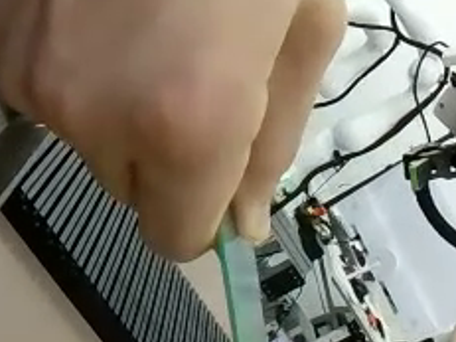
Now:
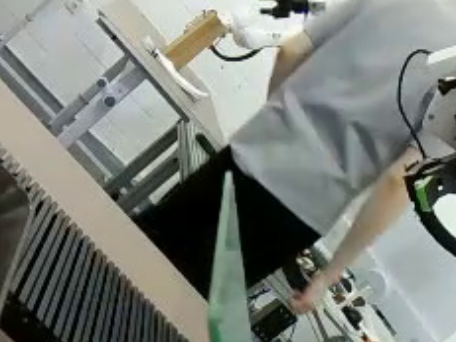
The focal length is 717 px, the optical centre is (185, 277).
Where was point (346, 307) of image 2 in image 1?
[354, 279]
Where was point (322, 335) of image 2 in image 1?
[328, 304]
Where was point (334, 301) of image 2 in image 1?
[344, 271]
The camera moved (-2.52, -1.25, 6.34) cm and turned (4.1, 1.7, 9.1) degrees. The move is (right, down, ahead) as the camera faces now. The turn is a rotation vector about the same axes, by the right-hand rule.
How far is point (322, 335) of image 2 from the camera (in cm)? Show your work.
Match in image 1: (328, 304)
Lens distortion: small
Without the rotation = (328, 304) rotated by (-4.1, -1.7, -9.1) degrees = (313, 334)
Parallax in x = 313 - 322 = -9 px, too small to triangulate
Depth by eye: about 255.5 cm
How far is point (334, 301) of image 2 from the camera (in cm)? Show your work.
Match in image 1: (344, 271)
Lens distortion: small
Without the rotation = (344, 271) rotated by (-4.1, -1.7, -9.1) degrees = (323, 299)
Parallax in x = 323 - 334 = -11 px
Pixels from centre = 323 - 185 = 138 px
Depth = (focal length * move right - pixels from centre * move ahead) / parallax = (717 * (-2.52) - 138 * 6.34) / (-11) = (-1806.84 - 874.92) / (-11) = -2681.76 / (-11) = 243.8 cm
